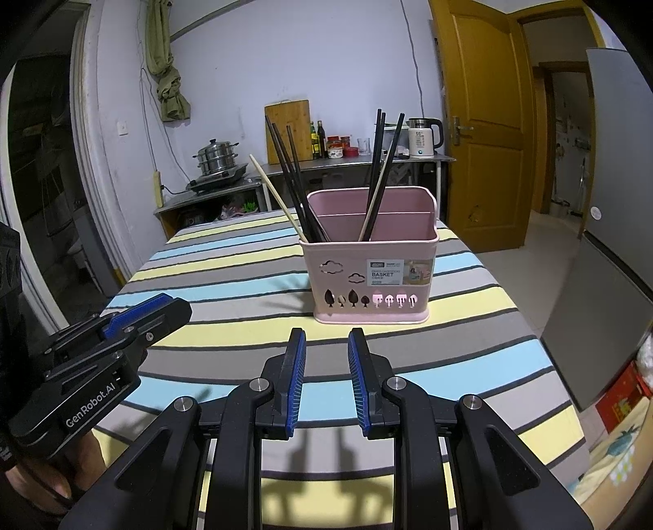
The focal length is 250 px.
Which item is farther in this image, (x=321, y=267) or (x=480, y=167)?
(x=480, y=167)

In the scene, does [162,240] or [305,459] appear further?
[162,240]

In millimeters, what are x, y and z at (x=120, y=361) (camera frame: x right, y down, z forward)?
(-91, 39, 79)

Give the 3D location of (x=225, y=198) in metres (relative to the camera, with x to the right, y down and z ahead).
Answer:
(-0.619, -0.472, 1.444)

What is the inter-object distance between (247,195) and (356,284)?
130.9 cm

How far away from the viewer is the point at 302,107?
4.679 ft

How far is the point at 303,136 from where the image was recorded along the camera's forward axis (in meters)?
1.517

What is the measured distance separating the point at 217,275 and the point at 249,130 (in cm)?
153.6

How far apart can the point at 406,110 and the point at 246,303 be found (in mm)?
1782

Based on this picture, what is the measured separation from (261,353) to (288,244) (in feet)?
0.931

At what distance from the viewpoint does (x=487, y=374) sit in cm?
20.9

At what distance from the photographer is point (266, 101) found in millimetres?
1433

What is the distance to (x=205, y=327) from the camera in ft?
1.091

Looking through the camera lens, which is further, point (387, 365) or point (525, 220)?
point (525, 220)

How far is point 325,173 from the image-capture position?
64.01 inches

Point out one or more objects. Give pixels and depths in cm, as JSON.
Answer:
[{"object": "basket", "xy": [369, 277], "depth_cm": 27.1}, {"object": "chopsticks", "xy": [292, 184], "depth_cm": 26.5}]

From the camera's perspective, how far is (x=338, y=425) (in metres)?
0.198

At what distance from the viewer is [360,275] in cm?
27.2
